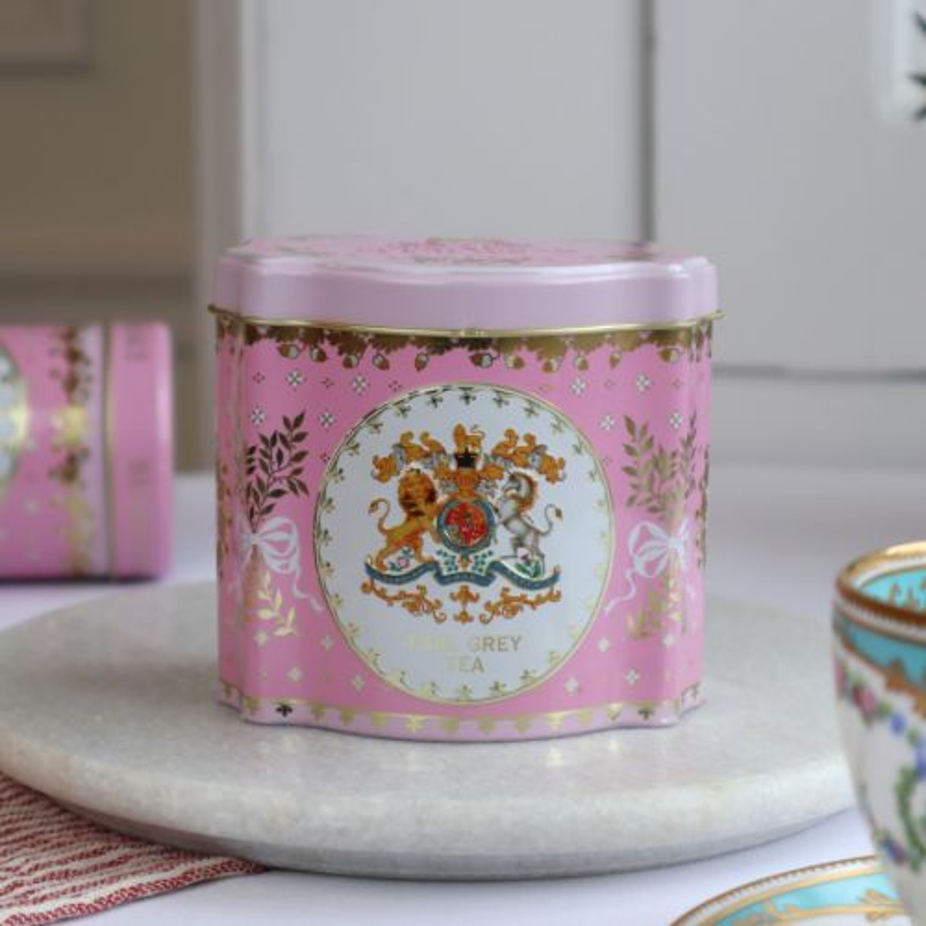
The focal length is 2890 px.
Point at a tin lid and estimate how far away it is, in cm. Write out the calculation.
Pixel: (463, 284)
Endpoints: (219, 280), (715, 287)
Size in the image = sqrt((715 - 219)^2 + (287 - 280)^2) = 496 px
True size: about 11.4 cm
Depth = focal length * true size / size in the image = 2890 * 11.4 / 496 = 66.4 cm
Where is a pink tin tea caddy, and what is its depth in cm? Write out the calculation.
Pixel: (462, 486)
Endpoints: (425, 241), (502, 738)
Size in the image = sqrt((502 - 425)^2 + (738 - 241)^2) = 503 px
True size: about 11.5 cm
Depth = focal length * true size / size in the image = 2890 * 11.5 / 503 = 66.1 cm
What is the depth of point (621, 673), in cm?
67.5
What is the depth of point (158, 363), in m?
0.890
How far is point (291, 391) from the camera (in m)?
0.668
